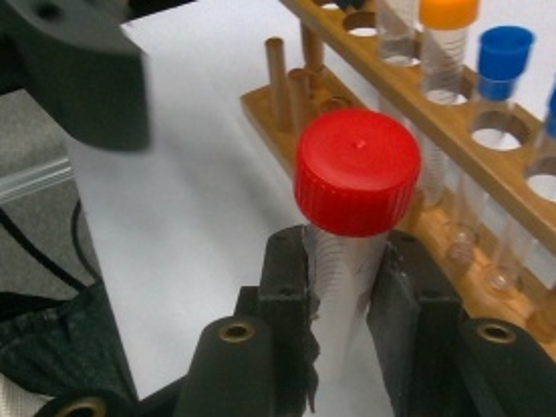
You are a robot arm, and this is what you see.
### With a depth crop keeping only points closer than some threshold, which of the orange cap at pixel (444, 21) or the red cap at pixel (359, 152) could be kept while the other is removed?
the red cap

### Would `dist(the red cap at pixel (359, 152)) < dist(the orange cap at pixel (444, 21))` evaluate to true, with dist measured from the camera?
yes

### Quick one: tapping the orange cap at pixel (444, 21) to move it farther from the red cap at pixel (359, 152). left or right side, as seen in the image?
left

